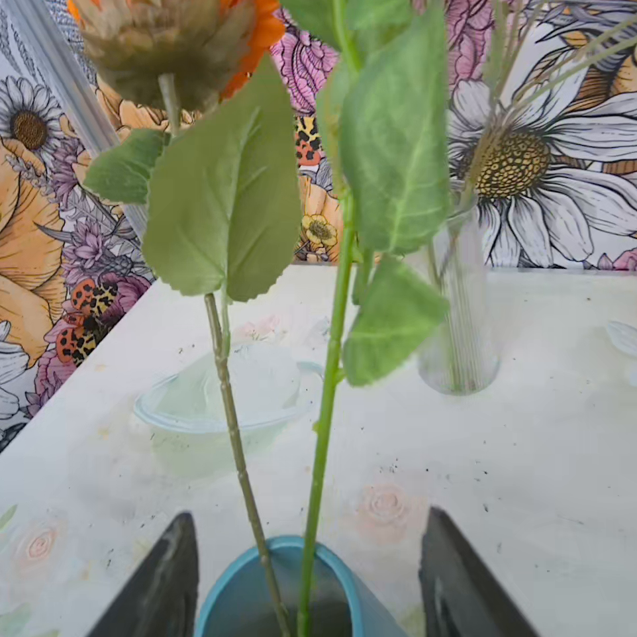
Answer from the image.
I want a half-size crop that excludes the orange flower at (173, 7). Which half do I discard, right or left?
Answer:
left
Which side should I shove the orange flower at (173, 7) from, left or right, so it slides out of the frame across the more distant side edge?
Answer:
left
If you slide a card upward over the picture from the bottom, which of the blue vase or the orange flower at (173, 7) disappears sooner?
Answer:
the blue vase
